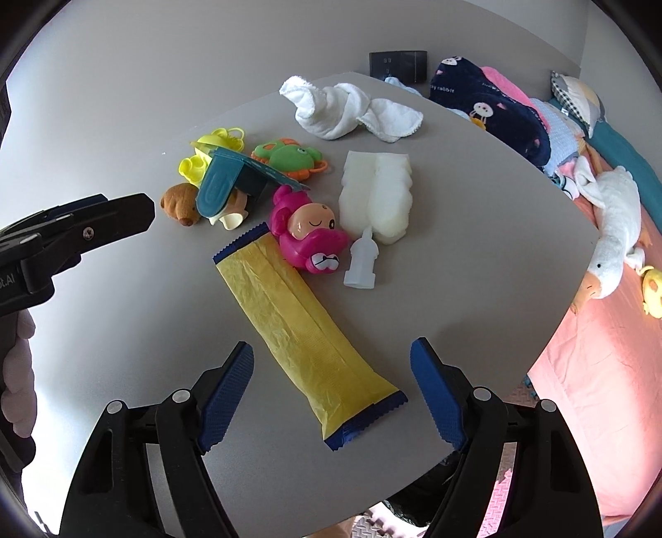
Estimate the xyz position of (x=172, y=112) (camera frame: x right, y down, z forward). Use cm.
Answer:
(-24.4, -25.4, 26.8)

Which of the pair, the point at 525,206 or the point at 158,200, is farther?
the point at 158,200

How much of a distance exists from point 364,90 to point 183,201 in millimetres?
313

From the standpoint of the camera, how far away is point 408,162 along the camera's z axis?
0.167 metres

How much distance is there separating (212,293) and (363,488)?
156 millimetres

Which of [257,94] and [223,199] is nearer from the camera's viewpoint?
[223,199]

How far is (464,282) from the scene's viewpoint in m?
0.151

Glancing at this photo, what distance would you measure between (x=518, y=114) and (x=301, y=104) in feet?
1.387

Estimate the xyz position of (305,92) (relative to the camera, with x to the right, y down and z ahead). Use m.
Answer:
(-0.023, -0.164, 0.179)

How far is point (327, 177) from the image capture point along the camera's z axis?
0.207m

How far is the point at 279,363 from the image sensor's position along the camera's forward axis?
131 millimetres

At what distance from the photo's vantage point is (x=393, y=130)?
0.224 metres

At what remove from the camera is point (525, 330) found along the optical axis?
130 millimetres

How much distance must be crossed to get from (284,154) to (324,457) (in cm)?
21.4

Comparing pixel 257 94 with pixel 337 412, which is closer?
pixel 337 412

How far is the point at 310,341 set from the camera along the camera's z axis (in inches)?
4.98

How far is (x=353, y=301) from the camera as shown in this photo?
15.2 cm

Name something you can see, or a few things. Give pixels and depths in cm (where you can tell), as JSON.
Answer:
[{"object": "bed", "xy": [600, 352]}, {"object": "small white bottle", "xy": [362, 265], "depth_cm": 14.5}, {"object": "white towel", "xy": [348, 110], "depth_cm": 20.4}, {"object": "pink toy", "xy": [310, 236], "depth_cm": 13.5}, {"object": "grey table", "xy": [476, 265], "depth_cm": 15.6}, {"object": "long yellow wrapper", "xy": [301, 327], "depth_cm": 13.1}]
